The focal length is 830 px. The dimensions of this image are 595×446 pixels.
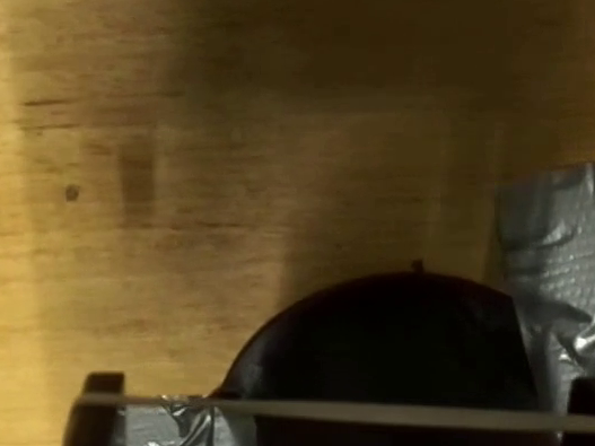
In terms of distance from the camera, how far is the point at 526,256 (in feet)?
0.730

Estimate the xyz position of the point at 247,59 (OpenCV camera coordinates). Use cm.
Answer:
(-1.2, -3.9, 20.0)

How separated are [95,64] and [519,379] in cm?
13.1

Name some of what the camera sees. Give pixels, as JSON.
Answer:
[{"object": "pale rubber band", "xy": [402, 414]}]

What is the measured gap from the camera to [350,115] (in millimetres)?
207

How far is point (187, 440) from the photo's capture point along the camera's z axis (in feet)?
0.786

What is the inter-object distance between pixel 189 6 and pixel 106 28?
0.066ft

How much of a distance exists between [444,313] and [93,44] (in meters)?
0.110

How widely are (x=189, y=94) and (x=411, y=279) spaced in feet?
0.248

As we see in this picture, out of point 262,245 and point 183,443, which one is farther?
point 183,443

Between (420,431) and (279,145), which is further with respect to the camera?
(279,145)

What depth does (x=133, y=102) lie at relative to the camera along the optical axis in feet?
0.664

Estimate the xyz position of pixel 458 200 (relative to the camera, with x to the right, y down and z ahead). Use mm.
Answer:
(40, -5, 217)

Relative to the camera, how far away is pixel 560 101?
0.685 feet

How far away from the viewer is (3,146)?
0.204 meters

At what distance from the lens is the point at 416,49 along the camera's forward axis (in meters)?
0.202

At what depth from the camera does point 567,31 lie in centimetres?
20.2

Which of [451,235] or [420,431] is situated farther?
[451,235]
